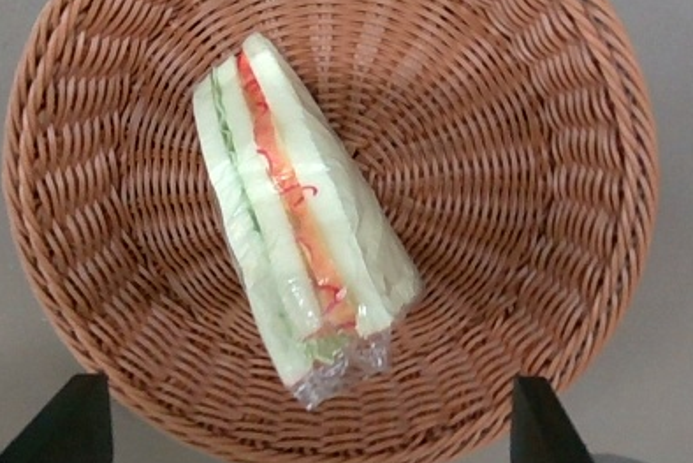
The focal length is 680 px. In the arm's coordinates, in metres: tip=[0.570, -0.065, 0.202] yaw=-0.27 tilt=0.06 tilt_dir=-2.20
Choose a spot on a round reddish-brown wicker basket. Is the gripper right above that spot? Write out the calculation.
Round reddish-brown wicker basket: pixel (461, 53)
Spot straight below the gripper: (337, 256)
Offset right in the picture ≈ 0.055 m
Offset up in the picture ≈ 0.067 m
Picture right, in the arm's axes = (cos(yaw), sin(yaw)) = (cos(-0.27), sin(-0.27)) = (0.964, -0.267)
Picture up, in the arm's axes = (-sin(yaw), cos(yaw)) = (0.267, 0.964)
Move = offset right × picture right + offset up × picture up = 0.055 × (0.964, -0.267) + 0.067 × (0.267, 0.964) = (0.071, 0.050) m
Goal = tip + move = (0.570, -0.065) + (0.071, 0.050) = (0.641, -0.015) m
Length of the move = √(0.071² + 0.050²) = 0.087 m
Lined up (within 0.02 m)? 0.087 ≥ 0.02, so no
